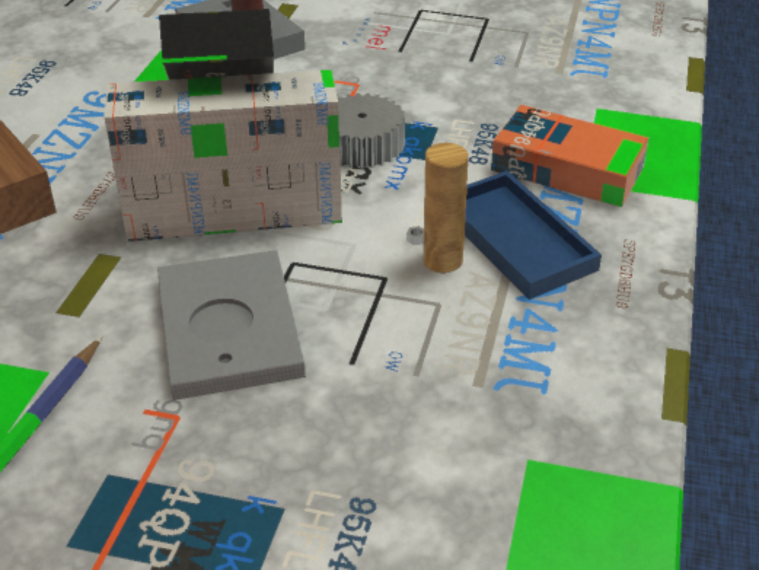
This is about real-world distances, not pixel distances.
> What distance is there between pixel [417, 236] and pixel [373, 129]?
Roughly 0.09 m.
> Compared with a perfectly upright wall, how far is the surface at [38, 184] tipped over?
Roughly 0°.
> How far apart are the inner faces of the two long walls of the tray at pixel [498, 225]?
Roughly 0.04 m.
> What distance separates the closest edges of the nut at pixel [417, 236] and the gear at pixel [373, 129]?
Roughly 0.07 m.
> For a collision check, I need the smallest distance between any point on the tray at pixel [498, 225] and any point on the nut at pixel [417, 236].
Roughly 0.02 m.
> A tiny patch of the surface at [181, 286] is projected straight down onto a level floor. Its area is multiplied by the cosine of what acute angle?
Roughly 0°.
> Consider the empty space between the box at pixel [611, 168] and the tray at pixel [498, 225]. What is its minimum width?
Roughly 0.01 m.
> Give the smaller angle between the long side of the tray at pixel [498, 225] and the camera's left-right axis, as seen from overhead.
Roughly 61°.
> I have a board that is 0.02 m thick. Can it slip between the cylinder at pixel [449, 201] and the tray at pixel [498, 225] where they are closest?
No.
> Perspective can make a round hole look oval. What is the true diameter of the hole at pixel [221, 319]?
Roughly 0.03 m.
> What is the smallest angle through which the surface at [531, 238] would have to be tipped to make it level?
Roughly 0°.
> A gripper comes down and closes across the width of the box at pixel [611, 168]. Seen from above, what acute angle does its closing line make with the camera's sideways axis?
Roughly 63°.
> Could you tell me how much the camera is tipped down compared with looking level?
Roughly 41°.
